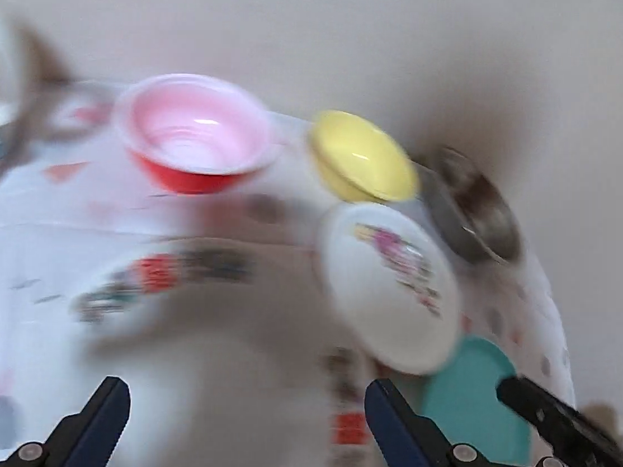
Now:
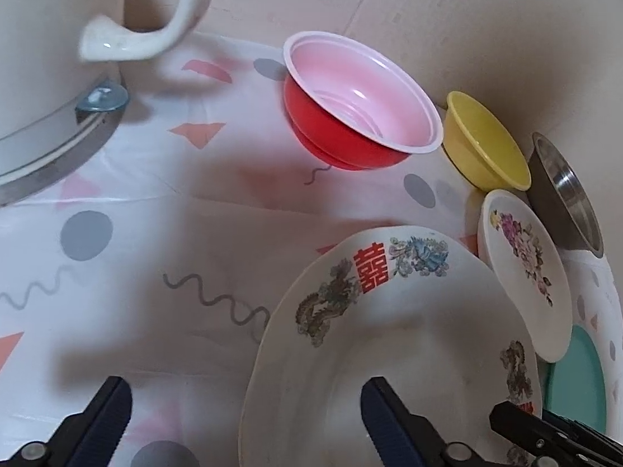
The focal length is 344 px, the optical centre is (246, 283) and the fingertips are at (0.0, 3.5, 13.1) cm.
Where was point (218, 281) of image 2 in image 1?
[55, 284]
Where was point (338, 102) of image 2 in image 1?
[189, 133]
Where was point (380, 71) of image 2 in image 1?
[225, 100]
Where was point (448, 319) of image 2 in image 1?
[258, 324]
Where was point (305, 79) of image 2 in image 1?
[145, 122]
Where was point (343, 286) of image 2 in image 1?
[124, 288]
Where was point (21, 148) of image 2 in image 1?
out of view
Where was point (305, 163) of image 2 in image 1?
[143, 191]
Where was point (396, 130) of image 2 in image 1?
[240, 153]
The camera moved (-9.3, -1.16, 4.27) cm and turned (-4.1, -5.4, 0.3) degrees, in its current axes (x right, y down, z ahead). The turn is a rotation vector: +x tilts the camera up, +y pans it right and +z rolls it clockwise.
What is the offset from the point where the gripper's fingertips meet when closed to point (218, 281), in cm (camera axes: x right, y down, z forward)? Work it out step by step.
In image 1: (55, 284)
Lens distortion: too large to triangulate
Depth ≈ 16.8 cm
Right of the camera = (x − centre x) × depth ÷ focal length = (218 − 246) × 16.8 ÷ 344 = -1.4 cm
Down from the camera = (y − centre y) × depth ÷ focal length = (281 − 283) × 16.8 ÷ 344 = -0.1 cm
Offset = (right, down, depth) − fingertips = (-1.4, -0.1, 16.8) − (0.0, 3.5, 13.1) = (-1.4, -3.6, 3.7) cm
Would the fingertips close on that exact spot? no
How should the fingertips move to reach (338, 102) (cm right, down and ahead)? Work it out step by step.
In image 1: (189, 133)
Lens distortion: too large to triangulate
Depth ≈ 23.8 cm
Right of the camera ≈ 7.3 cm
Down from the camera ≈ -14.3 cm
Offset = (right, down, depth) − fingertips = (7.3, -14.3, 23.8) − (0.0, 3.5, 13.1) = (7.3, -17.8, 10.7) cm
Would the fingertips close on that exact spot? no
